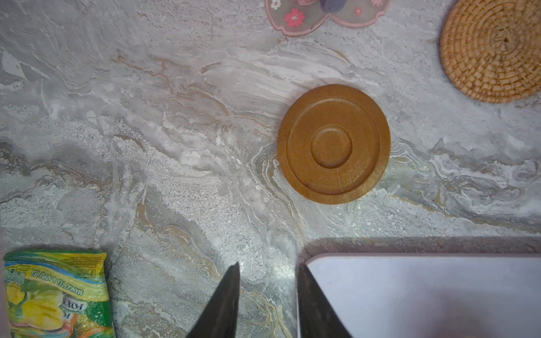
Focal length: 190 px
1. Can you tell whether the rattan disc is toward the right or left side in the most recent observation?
right
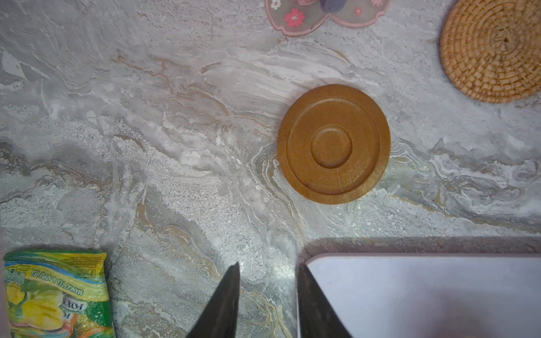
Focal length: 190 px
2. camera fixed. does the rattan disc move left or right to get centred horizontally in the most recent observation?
left
